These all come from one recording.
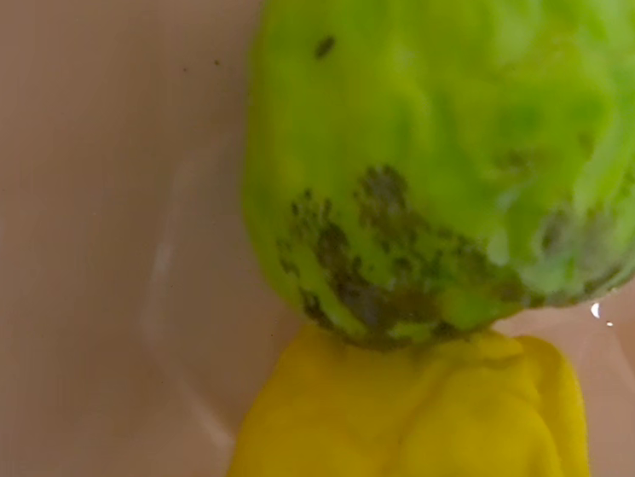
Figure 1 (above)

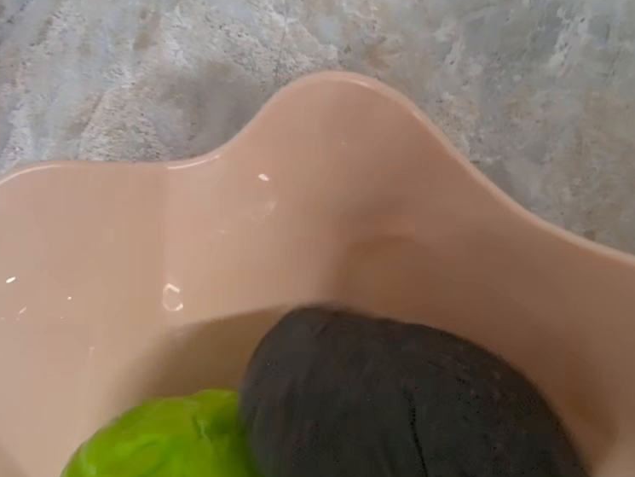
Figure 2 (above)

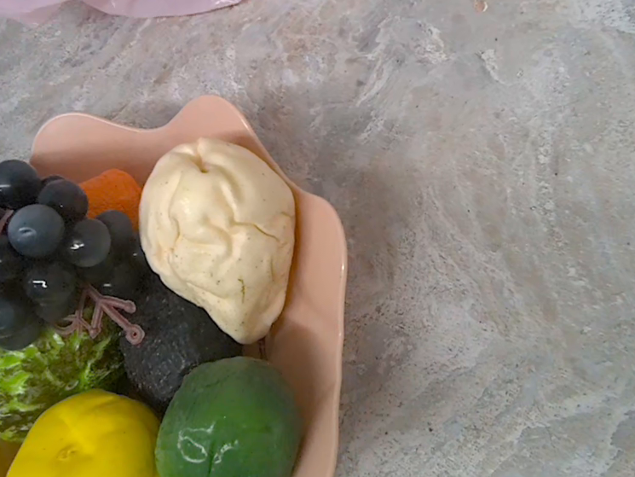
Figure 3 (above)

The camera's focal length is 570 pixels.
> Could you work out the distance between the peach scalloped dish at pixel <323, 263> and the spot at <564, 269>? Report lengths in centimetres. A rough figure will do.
The distance from the peach scalloped dish at pixel <323, 263> to the spot at <564, 269> is 12 centimeters.
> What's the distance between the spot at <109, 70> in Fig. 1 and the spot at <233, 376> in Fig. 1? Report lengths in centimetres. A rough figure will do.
From the spot at <109, 70> in Fig. 1 to the spot at <233, 376> in Fig. 1 it is 6 centimeters.
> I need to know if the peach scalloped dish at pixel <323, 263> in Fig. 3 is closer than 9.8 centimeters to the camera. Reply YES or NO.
NO
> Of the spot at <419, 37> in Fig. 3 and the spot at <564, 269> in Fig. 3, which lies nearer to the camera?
In the depth comparison of the spot at <419, 37> in Fig. 3 and the spot at <564, 269> in Fig. 3, the closer one is the spot at <564, 269> in Fig. 3.
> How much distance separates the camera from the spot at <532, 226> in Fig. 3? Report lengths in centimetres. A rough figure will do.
The spot at <532, 226> in Fig. 3 is at a depth of 28 centimeters.
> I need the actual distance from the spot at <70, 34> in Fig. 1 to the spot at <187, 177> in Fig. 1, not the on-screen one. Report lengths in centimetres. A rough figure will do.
The spot at <70, 34> in Fig. 1 and the spot at <187, 177> in Fig. 1 are 3 centimeters apart.
